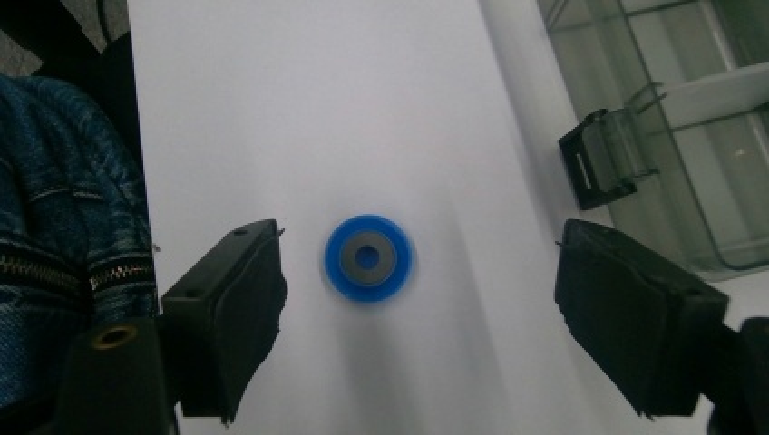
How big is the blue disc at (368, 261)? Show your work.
True size ~ 2.8 cm
Opposite edges: (368, 216), (368, 301)
Size in the image = 301 - 216 = 85 px
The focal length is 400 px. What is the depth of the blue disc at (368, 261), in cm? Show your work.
Distance = focal length * true size / size in the image = 400 * 2.8 / 85 = 13.2 cm
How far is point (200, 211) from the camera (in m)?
0.143
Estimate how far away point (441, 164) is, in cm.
14.3
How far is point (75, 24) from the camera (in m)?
0.402
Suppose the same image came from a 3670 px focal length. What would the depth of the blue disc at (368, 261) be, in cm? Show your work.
Distance = focal length * true size / size in the image = 3670 * 2.8 / 85 = 120.9 cm
